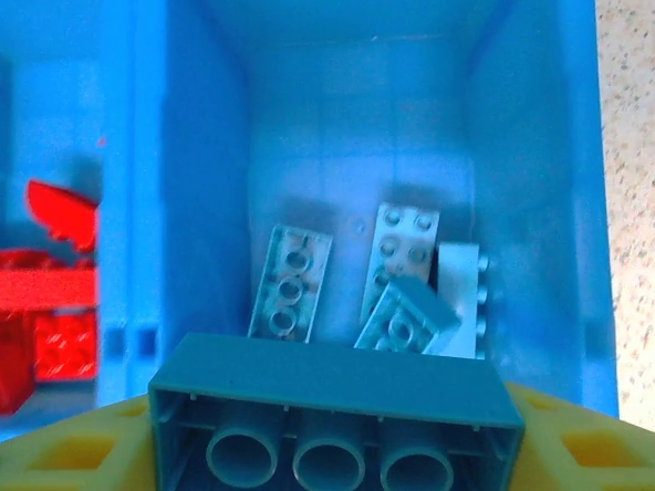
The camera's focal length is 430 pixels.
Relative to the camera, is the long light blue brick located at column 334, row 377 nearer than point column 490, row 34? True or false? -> True
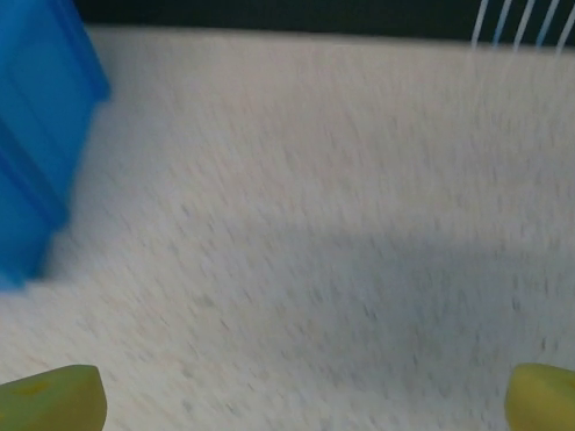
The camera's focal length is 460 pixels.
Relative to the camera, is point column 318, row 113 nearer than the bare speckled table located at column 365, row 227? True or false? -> False
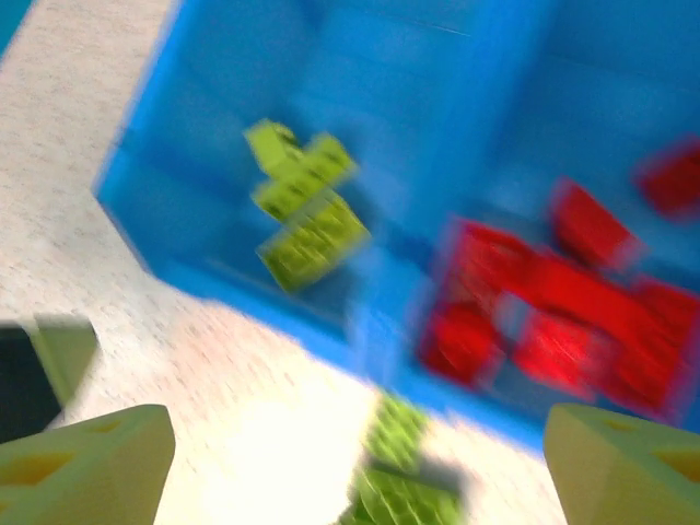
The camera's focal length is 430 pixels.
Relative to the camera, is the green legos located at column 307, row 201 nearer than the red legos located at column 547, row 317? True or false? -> False
